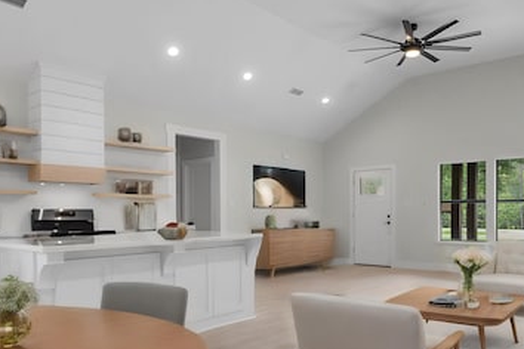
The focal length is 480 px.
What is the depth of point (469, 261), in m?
3.871
